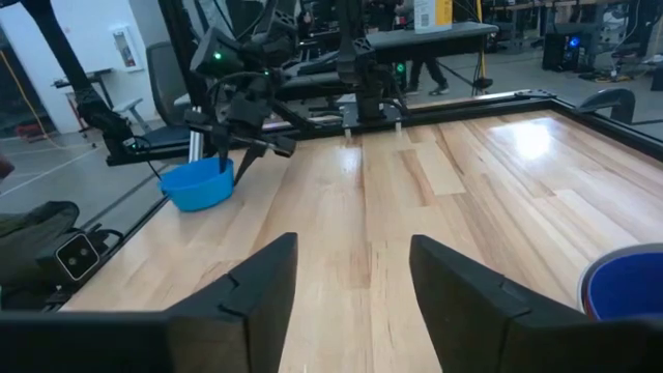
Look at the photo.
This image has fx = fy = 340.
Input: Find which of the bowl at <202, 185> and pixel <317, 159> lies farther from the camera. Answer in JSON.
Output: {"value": "pixel <317, 159>"}
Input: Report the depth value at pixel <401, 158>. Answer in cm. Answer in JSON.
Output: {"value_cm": 59}
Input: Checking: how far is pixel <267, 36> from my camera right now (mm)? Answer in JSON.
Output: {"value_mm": 528}
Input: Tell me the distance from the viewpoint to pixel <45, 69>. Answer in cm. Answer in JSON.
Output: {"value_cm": 379}
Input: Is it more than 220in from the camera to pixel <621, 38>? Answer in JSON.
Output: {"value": false}
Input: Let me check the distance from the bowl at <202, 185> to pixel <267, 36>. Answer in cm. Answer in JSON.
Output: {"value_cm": 25}
